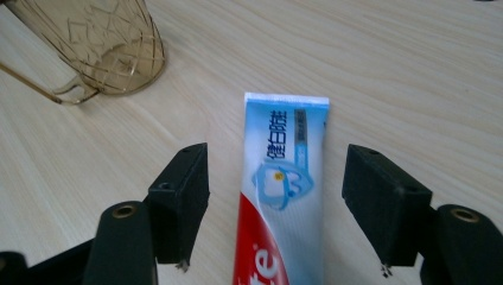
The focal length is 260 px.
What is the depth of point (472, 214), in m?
0.063
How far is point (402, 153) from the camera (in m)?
0.162
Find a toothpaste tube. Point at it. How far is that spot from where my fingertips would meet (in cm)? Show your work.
Where the fingertips would meet: pixel (271, 157), depth ~ 11.2 cm
Toothpaste tube: pixel (280, 242), depth ~ 12.0 cm
Forward = object depth - fingertip depth = 12.0 - 11.2 = 0.8 cm
Right of the fingertips ~ 0.5 cm
Down from the fingertips ~ 4.0 cm
Distance = sqrt(forward**2 + right**2 + down**2) = sqrt(0.8**2 + 0.5**2 + 4.0**2) = 4.1 cm
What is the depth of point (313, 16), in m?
0.235
